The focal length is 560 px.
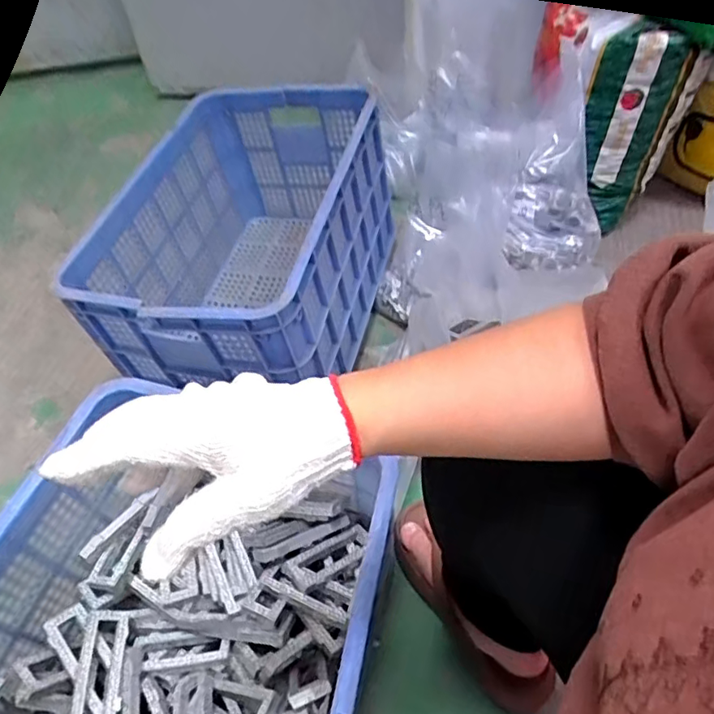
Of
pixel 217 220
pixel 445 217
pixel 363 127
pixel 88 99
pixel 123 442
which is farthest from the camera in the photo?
pixel 88 99

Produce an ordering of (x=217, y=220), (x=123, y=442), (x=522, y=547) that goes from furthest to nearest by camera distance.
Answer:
(x=217, y=220) > (x=522, y=547) > (x=123, y=442)

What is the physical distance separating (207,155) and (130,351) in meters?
0.405

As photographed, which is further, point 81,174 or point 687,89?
point 81,174

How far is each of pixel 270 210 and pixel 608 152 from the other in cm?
65.7

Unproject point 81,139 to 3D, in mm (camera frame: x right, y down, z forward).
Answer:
(-670, -530, 1357)

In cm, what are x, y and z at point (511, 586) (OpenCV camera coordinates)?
(11.4, 16.9, 41.1)

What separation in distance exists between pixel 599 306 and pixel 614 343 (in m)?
0.023

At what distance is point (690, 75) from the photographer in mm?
1128

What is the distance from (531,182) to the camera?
937 mm

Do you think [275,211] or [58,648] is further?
[275,211]

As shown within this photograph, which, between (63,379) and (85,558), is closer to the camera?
(85,558)

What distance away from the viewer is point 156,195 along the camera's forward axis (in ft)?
2.903

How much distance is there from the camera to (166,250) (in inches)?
36.38

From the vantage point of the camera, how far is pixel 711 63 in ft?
3.562

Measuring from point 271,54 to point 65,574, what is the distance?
113.1 cm

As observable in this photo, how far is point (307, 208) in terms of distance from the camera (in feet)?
3.640

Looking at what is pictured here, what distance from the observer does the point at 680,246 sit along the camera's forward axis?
12.33 inches

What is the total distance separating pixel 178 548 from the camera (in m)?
0.296

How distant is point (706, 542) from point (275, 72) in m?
1.352

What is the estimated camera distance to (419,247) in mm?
917

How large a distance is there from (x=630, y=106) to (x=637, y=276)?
90.2 cm

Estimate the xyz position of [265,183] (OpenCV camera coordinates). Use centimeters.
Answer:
(-17.7, -33.5, 108.0)
